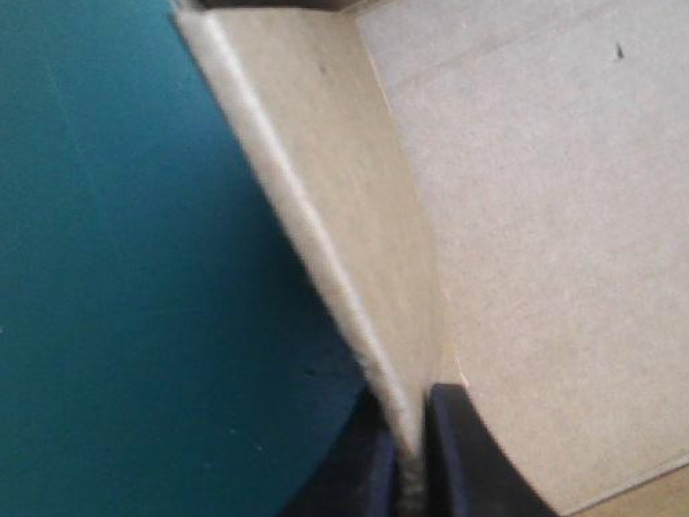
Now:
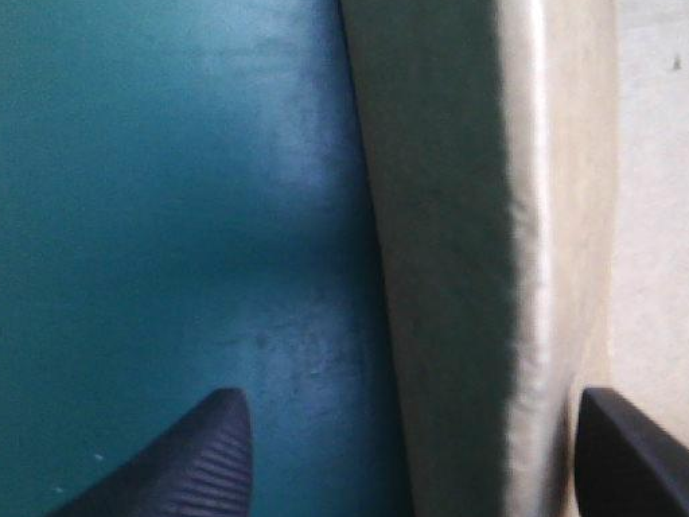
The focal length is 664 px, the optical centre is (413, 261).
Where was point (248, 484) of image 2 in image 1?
on the gripper
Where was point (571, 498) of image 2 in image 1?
moved
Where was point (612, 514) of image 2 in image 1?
on the gripper
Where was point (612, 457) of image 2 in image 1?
on the gripper
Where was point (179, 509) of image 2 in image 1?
on the gripper
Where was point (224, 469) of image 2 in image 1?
on the gripper
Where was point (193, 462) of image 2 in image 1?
on the gripper
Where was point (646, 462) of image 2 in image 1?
on the gripper
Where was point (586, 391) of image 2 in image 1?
on the gripper
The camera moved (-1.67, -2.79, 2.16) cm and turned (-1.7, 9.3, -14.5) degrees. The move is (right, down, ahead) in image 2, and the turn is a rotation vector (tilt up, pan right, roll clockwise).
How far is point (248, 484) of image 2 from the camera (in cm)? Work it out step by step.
Same point in image 1: it moves with the camera, so can't triangulate
Estimated depth ≈ 11.6 cm
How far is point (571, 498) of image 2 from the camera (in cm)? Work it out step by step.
Same point in image 1: it moved, so can't triangulate
Estimated depth ≈ 12.6 cm
